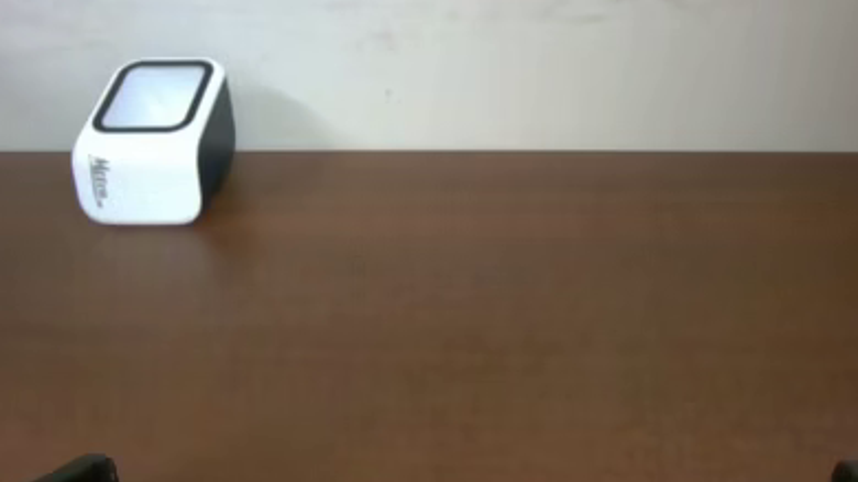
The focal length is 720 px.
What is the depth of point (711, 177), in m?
0.575
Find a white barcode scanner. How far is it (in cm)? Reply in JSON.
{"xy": [155, 146], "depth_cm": 49.4}
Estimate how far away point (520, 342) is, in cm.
39.4
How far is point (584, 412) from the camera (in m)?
0.345
